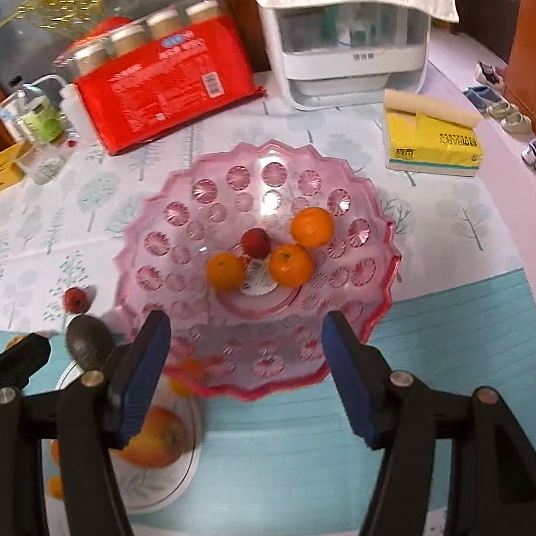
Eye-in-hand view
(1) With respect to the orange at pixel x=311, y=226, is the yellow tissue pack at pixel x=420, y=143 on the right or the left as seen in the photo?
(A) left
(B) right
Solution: (B) right
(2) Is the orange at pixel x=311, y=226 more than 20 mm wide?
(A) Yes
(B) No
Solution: (A) Yes
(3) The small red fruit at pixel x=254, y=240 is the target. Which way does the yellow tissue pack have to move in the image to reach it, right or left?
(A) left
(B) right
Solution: (A) left
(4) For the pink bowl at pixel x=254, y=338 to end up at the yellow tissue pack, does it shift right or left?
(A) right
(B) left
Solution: (A) right
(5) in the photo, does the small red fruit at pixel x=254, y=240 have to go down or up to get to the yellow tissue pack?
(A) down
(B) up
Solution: (B) up
